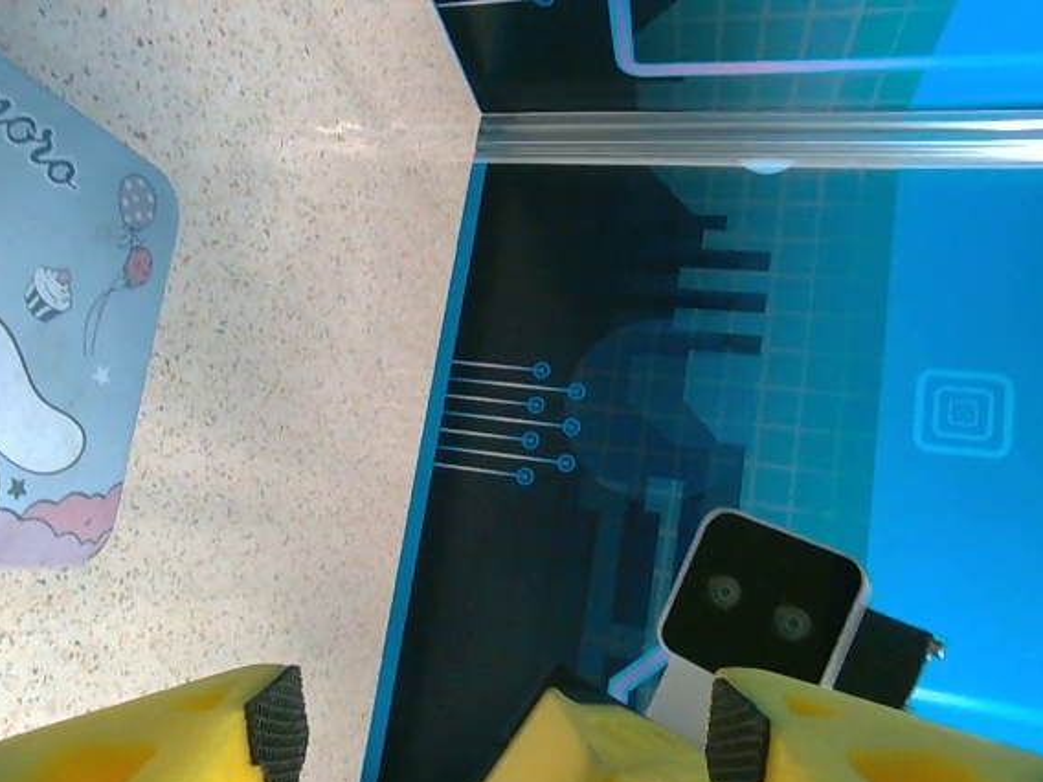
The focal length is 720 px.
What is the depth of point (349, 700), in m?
0.59
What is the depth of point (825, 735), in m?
0.07
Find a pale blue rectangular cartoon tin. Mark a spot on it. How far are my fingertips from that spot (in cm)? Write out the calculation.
Where the fingertips would meet: pixel (501, 702), depth ≈ 9.3 cm
Pale blue rectangular cartoon tin: pixel (41, 228), depth ≈ 19.1 cm
Forward = object depth - fingertip depth = 19.1 - 9.3 = 9.8 cm
Right of the fingertips ≈ -12.3 cm
Down from the fingertips ≈ -9.1 cm
Distance = sqrt(forward^2 + right^2 + down^2) = sqrt(9.8^2 + (-12.3)^2 + (-9.1)^2) = 18.2 cm
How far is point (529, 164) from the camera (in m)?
0.79
